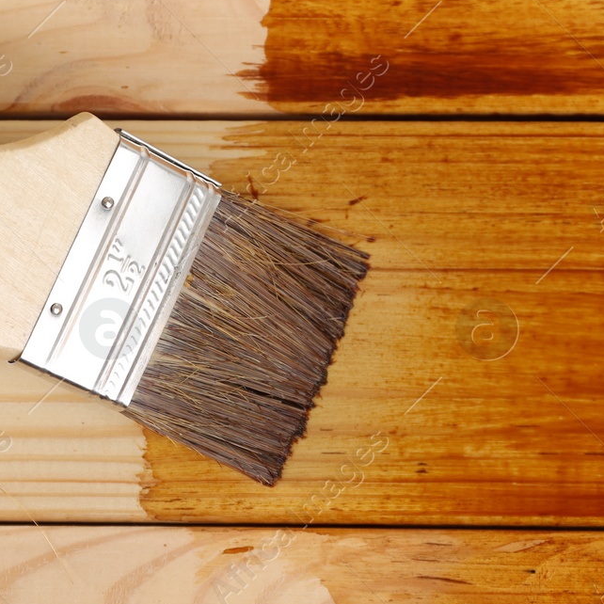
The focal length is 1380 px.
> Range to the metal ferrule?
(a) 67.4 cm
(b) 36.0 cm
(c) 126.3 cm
b
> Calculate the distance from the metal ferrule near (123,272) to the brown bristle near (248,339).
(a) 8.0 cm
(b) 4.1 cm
b
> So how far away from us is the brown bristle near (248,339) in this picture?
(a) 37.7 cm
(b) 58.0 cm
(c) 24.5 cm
a
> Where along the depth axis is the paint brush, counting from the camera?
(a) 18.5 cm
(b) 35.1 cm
b
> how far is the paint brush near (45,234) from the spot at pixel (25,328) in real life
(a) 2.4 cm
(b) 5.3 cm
a
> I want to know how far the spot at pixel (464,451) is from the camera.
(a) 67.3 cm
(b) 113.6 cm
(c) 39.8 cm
c
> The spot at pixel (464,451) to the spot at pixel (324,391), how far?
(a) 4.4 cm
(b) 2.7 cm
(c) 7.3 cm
a
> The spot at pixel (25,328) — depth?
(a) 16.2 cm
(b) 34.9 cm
b
